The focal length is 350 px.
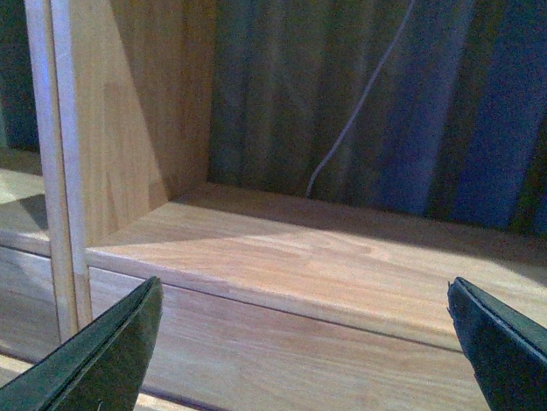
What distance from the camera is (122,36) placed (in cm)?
32.8

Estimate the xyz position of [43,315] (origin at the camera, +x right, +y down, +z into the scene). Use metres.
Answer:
(-0.253, 0.121, 0.379)

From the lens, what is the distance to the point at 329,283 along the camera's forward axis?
1.122 feet

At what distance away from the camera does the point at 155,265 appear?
1.103 ft

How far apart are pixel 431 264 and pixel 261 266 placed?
21.2 cm

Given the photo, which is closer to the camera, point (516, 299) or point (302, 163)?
point (516, 299)

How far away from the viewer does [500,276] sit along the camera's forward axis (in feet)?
1.341

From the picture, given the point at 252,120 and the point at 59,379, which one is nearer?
the point at 59,379

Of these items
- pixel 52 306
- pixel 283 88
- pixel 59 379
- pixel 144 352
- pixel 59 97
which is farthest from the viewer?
pixel 283 88

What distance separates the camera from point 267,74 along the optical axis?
633 mm

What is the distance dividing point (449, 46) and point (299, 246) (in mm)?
411

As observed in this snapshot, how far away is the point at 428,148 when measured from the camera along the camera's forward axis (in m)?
0.601

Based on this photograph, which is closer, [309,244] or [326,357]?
[326,357]

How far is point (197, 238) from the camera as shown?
40.5 cm

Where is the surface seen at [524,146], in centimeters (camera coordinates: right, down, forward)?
(40.9, -9.6, 56.2)

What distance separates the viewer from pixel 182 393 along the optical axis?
1.231 ft

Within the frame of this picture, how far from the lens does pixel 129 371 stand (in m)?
0.081

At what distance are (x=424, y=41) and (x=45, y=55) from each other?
526 mm

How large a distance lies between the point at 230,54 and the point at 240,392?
0.545m

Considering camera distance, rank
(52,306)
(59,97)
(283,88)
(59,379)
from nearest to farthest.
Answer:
(59,379) < (59,97) < (52,306) < (283,88)

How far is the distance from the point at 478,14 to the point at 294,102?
311 millimetres

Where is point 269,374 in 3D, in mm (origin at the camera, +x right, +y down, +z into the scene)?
(-3, 167, 340)

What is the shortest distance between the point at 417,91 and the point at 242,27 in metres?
0.320
